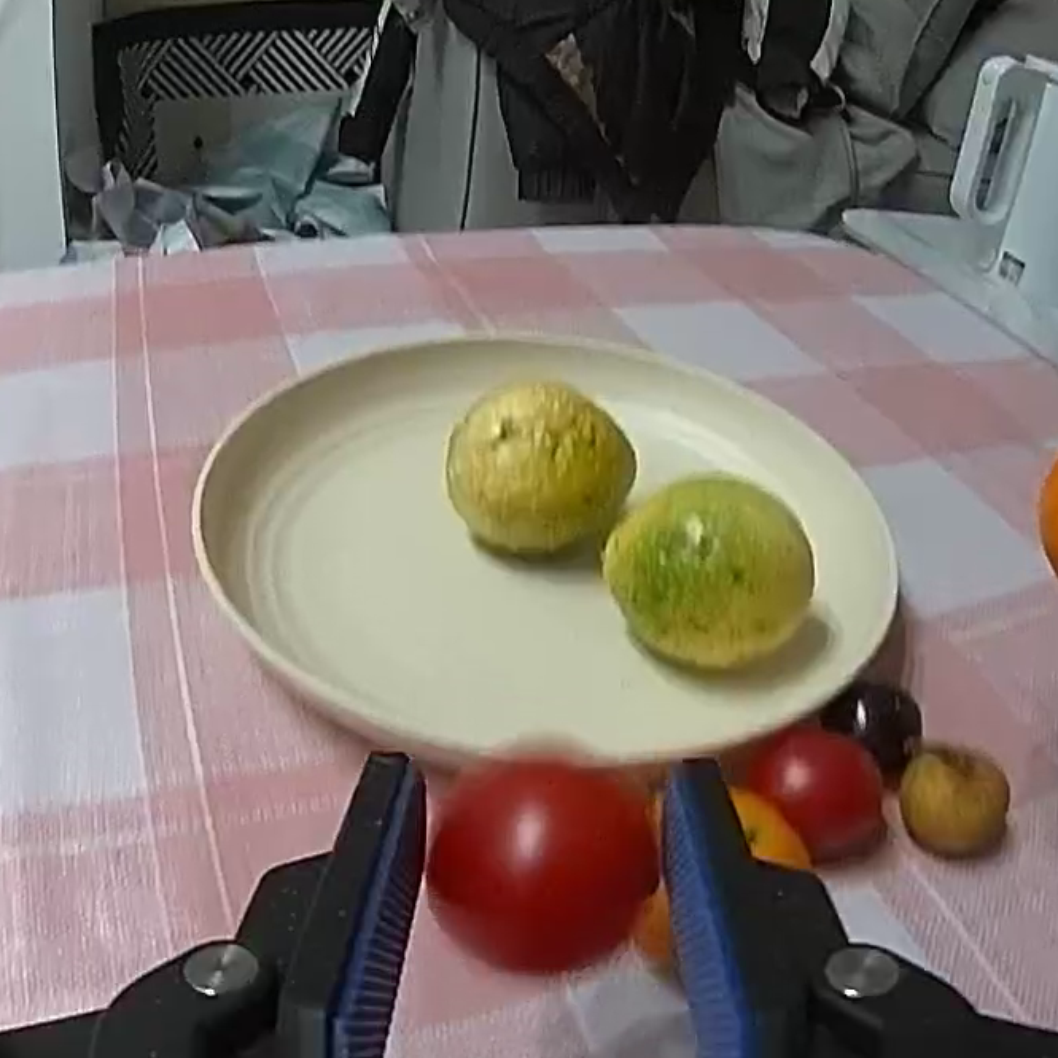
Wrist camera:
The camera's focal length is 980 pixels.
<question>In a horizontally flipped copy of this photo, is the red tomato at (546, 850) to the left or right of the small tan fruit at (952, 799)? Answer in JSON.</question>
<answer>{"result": "right"}</answer>
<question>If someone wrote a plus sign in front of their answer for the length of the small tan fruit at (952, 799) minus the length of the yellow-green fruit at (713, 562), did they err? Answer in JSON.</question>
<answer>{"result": "yes"}</answer>
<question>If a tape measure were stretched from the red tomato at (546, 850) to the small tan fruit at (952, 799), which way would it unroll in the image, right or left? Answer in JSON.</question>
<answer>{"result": "right"}</answer>
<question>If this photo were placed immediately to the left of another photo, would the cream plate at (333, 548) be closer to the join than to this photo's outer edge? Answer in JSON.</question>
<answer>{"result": "no"}</answer>
